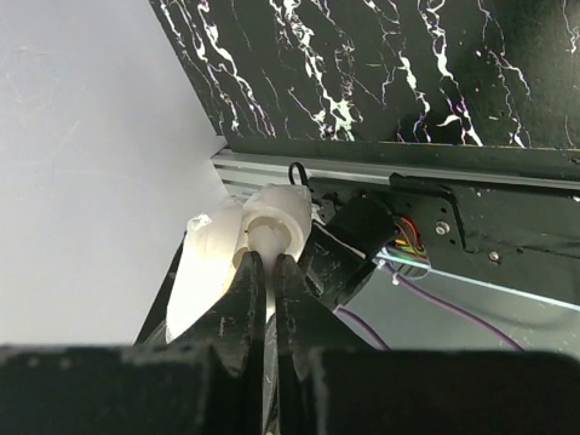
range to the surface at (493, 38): 0.33 metres.
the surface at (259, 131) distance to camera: 0.61 metres.
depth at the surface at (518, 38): 0.32 metres.
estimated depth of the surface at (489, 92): 0.36 metres.
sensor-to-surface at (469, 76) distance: 0.37 metres.
